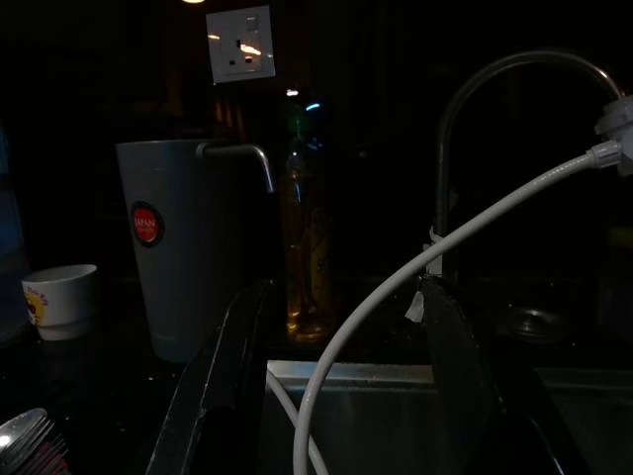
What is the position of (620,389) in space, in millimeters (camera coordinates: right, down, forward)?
(302, 162, 395)

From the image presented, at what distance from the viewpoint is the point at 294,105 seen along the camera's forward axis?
471 millimetres

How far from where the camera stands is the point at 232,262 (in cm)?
44.5

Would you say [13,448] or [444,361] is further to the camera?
[13,448]

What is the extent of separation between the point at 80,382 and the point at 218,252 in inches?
7.88

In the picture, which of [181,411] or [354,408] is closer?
[181,411]

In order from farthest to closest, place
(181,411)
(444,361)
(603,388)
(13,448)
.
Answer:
(603,388)
(13,448)
(444,361)
(181,411)

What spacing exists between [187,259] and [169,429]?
0.374 meters

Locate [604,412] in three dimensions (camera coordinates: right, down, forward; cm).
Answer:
(28.2, 18.1, 38.8)

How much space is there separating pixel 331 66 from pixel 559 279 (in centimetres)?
39.6

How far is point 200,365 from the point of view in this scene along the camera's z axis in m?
0.073

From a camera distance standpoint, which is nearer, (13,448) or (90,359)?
(13,448)

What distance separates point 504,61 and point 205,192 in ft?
1.036

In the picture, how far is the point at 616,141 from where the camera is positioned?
31.2cm

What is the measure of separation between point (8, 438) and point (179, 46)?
0.466 meters

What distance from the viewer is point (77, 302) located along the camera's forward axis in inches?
20.28

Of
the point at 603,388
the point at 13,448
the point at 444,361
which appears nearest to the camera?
the point at 444,361

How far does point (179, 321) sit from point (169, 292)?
3.4cm

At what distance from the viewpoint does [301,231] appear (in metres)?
0.454

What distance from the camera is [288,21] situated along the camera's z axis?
0.503 metres

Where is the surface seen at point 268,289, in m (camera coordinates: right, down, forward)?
(-0.012, 0.015, 0.098)

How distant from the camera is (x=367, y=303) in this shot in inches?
13.53

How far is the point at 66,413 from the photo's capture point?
36.8 centimetres
